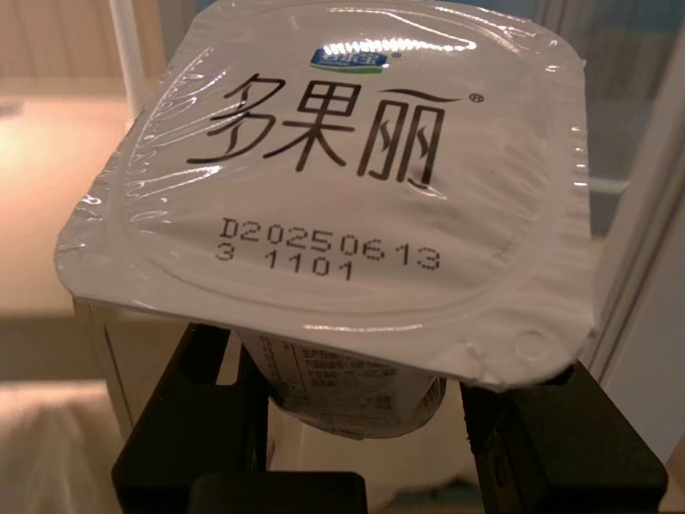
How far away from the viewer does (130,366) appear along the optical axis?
0.48m

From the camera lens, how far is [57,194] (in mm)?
617

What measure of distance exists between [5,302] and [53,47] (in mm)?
723

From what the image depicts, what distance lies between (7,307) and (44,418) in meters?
0.33

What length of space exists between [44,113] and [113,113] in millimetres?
129

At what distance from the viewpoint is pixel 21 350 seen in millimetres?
454

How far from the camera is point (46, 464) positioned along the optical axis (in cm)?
68.3

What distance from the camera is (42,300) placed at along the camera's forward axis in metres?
0.44

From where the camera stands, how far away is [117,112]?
2.940 feet

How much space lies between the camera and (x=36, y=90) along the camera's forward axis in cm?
96.6

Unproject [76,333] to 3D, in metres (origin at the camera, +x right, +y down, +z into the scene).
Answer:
(-0.243, 0.070, 0.450)

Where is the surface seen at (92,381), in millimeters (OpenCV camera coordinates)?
(-247, 123, 489)

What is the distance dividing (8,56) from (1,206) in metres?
0.54

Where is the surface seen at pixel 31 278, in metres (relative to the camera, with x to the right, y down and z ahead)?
(-0.297, 0.021, 0.468)

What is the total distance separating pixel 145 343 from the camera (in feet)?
1.50

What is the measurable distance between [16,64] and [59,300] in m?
0.77

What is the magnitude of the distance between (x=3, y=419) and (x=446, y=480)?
2.143 ft

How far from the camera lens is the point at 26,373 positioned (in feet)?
1.55
